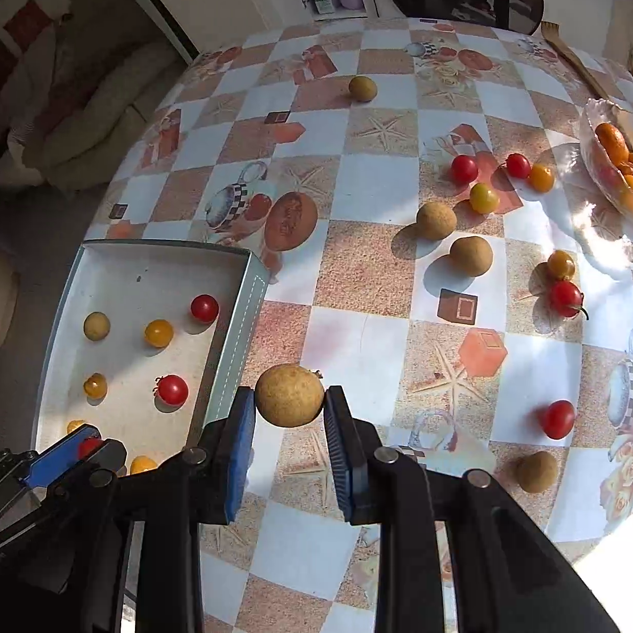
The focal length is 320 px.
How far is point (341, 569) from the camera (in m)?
0.151
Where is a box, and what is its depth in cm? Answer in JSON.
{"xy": [240, 320], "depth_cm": 19.0}
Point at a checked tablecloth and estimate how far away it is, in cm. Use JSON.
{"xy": [346, 337], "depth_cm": 19.3}
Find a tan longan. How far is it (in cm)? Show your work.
Position in the image: (290, 395)
Edge pixels: (255, 393), (323, 397)
Size in the image = √((323 - 255)² + (397 - 393)²) = 68 px
Actual size ≈ 2.5 cm
Distance = focal length × actual size / size in the image = 320 × 2.5 / 68 = 11.8 cm
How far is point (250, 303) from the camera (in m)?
0.199
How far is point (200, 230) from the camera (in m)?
0.259
